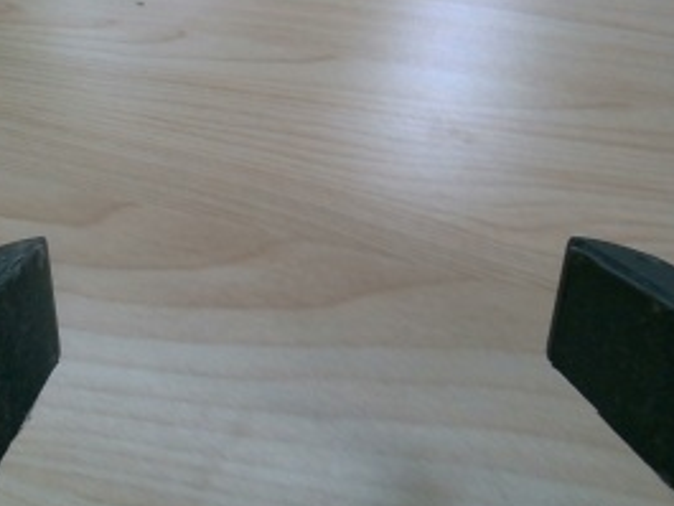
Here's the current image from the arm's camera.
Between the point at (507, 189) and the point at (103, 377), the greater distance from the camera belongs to the point at (507, 189).
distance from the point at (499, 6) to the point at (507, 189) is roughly 0.11 m
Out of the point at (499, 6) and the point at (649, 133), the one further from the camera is the point at (499, 6).
